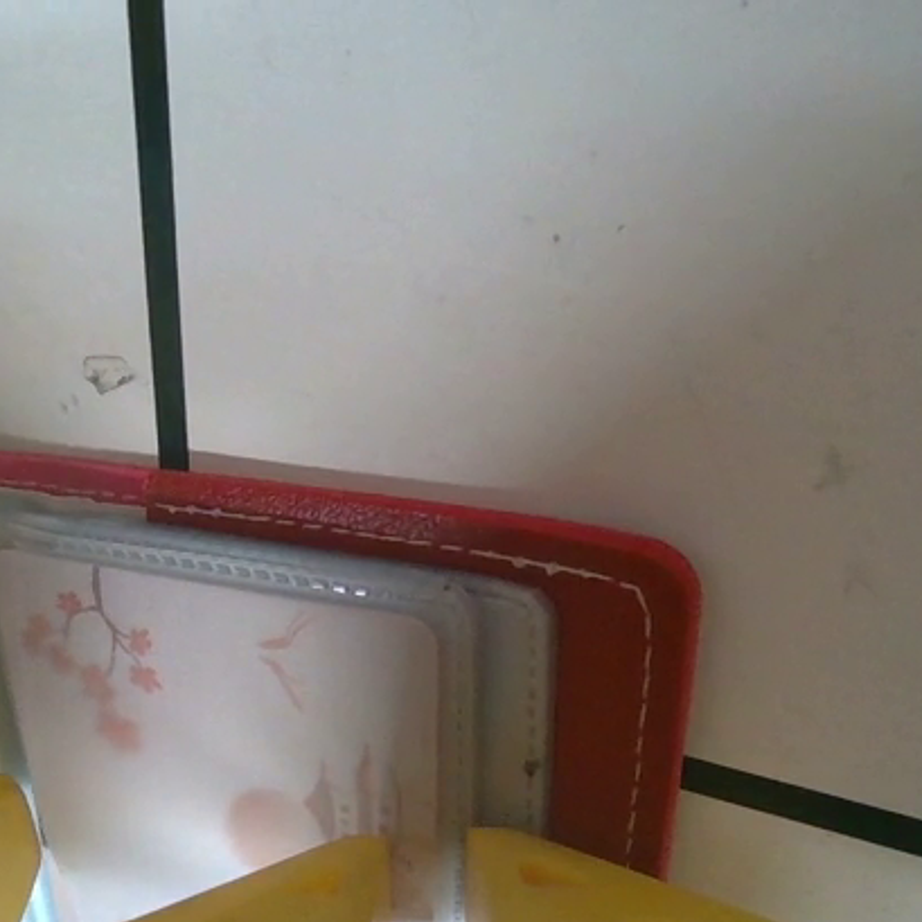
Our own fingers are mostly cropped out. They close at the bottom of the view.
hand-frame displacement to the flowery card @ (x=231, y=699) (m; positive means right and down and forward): (-0.02, -0.02, +0.01)
